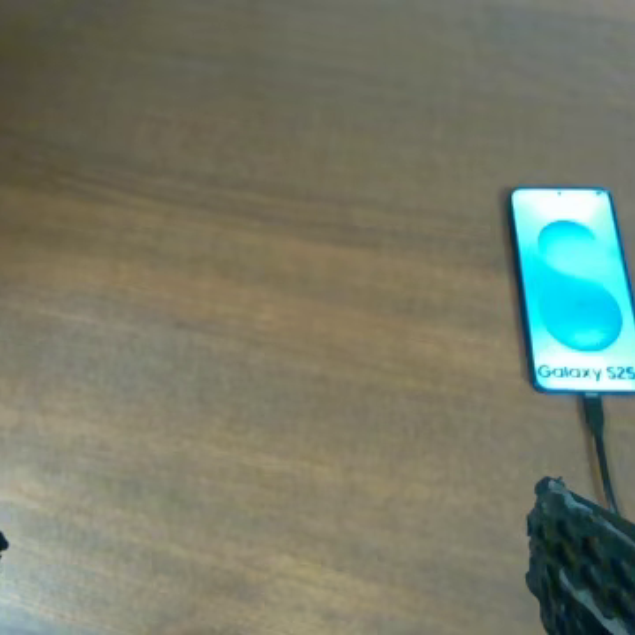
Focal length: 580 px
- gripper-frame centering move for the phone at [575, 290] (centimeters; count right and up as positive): [21.8, -8.6]
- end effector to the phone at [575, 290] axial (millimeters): 299
